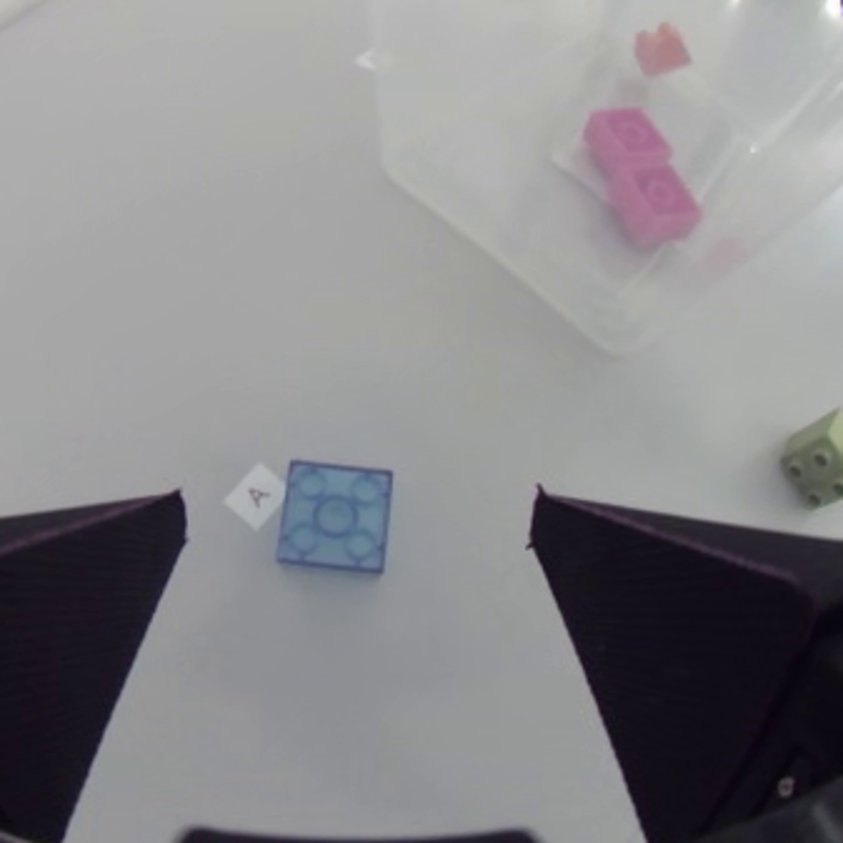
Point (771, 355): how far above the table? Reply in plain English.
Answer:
Its height is 0.0 cm.
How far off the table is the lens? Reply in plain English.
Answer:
It's 18.3 cm up.
